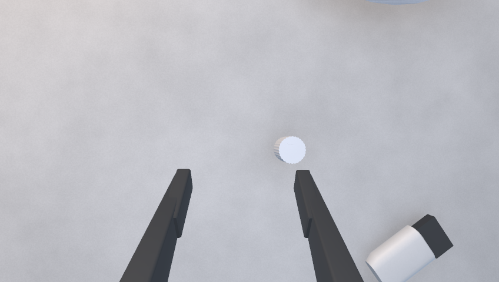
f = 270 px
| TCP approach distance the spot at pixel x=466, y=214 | 0.031 metres |
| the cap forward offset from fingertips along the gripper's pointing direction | 0.033 metres |
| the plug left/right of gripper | Right |
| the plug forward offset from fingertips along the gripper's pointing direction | 0.008 metres |
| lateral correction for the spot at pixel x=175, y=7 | Left |
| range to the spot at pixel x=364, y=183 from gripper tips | 0.095 metres |
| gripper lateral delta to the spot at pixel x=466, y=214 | 0.150 metres right |
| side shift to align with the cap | 0.026 metres right |
